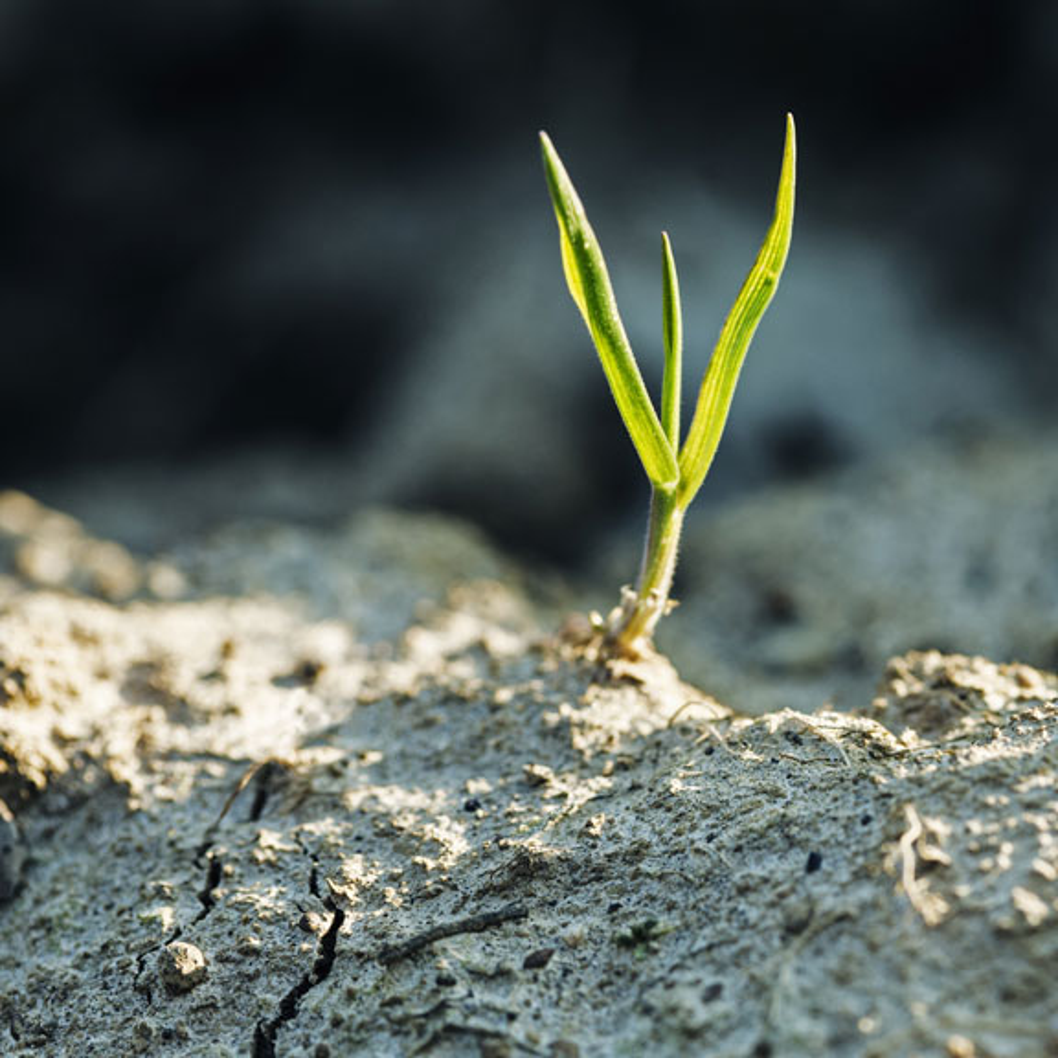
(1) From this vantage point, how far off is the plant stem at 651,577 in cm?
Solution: About 11.6 cm
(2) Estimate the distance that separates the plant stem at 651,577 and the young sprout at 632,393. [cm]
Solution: About 1.5 cm
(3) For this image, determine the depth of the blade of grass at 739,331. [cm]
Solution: About 11.0 cm
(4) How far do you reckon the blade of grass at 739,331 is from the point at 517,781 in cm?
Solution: About 3.7 cm
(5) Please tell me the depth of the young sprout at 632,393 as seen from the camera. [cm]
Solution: About 11.0 cm
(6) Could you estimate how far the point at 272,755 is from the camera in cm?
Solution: About 11.9 cm
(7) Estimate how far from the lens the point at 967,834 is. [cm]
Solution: About 9.2 cm
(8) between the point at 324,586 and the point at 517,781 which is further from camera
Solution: The point at 324,586
